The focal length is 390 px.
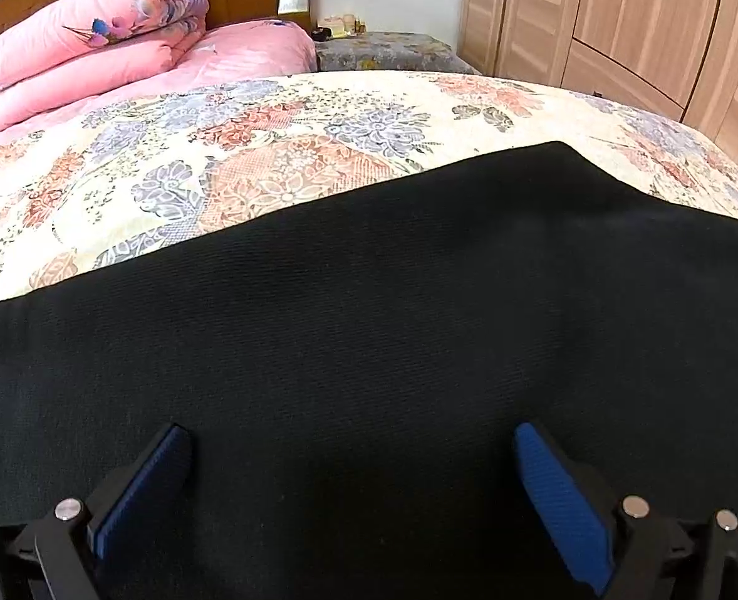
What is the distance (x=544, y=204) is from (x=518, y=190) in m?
0.014

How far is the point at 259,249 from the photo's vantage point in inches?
5.52

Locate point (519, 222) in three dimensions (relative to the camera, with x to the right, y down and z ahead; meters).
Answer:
(0.065, -0.034, 0.157)

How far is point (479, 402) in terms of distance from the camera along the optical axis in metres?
0.113

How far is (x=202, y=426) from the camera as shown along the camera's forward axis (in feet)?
0.348

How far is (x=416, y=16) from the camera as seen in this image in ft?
4.192

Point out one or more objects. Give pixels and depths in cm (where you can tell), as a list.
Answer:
- floral cover (242, 157): 22.9 cm
- covered nightstand (386, 51): 108.8 cm
- light wooden wardrobe (635, 0)

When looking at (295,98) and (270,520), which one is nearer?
(270,520)

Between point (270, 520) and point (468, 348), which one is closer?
point (270, 520)

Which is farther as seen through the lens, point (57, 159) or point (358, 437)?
point (57, 159)

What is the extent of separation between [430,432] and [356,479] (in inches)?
1.01

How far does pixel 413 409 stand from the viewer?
0.365 feet

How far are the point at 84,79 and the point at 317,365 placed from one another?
1.054 meters

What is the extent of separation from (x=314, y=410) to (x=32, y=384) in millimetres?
118

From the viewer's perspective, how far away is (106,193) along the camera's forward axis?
211 millimetres

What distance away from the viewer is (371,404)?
0.368 ft

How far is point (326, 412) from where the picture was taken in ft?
0.363

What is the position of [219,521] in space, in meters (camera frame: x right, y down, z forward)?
(-0.041, 0.061, 0.089)
